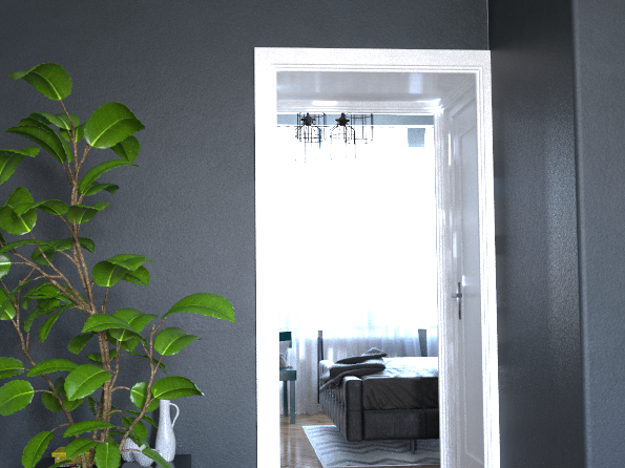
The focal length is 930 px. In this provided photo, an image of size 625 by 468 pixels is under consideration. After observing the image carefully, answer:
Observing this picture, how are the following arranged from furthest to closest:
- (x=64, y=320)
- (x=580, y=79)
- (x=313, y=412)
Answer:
(x=313, y=412)
(x=64, y=320)
(x=580, y=79)

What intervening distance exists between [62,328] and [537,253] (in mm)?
2152

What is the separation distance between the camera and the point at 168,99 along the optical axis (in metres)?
4.40

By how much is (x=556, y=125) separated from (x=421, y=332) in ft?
19.1

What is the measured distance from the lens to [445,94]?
205 inches

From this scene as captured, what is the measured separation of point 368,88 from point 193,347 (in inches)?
68.8

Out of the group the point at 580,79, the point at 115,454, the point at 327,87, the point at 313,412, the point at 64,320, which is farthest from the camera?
the point at 313,412

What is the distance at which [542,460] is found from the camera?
147 inches

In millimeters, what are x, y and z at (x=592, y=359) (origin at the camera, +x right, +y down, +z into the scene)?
(1000, 448, 3309)

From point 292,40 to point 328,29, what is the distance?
0.59 ft

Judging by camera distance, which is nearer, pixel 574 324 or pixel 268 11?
pixel 574 324

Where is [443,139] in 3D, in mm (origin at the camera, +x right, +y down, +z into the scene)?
(763, -552, 5415)

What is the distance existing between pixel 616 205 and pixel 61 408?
2.21 metres

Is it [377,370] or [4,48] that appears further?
[377,370]

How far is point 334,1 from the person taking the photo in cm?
450

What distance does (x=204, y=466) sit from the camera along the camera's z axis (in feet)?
14.1

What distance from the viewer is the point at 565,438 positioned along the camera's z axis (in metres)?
3.48

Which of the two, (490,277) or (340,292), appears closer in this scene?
(490,277)

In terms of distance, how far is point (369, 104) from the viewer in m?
5.41

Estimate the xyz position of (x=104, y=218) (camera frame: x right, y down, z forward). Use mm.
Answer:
(-966, -70, 4334)

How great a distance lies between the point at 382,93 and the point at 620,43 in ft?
6.40

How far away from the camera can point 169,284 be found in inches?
171

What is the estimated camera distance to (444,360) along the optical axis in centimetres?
534
